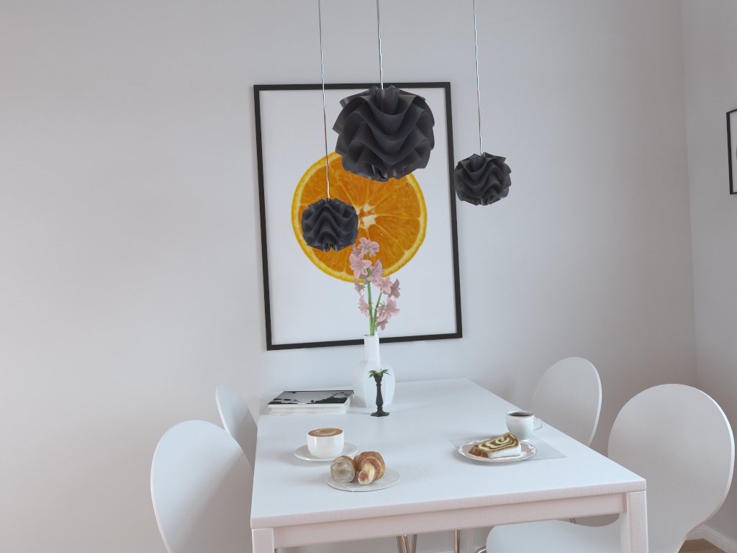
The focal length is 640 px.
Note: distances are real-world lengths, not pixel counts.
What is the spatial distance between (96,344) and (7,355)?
33 cm

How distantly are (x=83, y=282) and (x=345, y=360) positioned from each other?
3.49ft

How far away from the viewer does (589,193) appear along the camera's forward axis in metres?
2.71

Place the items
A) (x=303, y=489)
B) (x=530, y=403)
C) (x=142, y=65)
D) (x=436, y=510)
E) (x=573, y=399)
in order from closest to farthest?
1. (x=436, y=510)
2. (x=303, y=489)
3. (x=573, y=399)
4. (x=142, y=65)
5. (x=530, y=403)

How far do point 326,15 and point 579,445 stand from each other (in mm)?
1877

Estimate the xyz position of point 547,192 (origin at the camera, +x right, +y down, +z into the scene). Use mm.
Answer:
(834, -323, 2687)

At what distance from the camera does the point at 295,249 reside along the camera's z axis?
255 cm

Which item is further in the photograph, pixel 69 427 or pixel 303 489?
pixel 69 427

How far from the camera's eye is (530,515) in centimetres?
133

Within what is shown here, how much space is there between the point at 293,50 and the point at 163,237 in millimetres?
906

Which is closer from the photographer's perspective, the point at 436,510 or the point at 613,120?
the point at 436,510

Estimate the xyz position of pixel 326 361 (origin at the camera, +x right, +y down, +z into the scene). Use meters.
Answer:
(-0.09, 0.37, 2.57)

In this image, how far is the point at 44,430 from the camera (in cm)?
244

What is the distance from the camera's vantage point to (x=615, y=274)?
272 cm

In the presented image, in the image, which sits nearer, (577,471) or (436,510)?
(436,510)

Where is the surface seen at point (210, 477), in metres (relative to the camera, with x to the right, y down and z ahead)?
(-0.37, 0.55, 1.68)

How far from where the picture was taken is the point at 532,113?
268cm

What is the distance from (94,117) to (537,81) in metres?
1.80

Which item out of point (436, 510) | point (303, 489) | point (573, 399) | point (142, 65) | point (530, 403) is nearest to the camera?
point (436, 510)

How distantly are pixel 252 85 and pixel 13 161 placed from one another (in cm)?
95

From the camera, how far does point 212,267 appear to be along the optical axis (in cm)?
252

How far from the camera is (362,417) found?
202 centimetres

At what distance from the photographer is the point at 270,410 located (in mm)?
2130
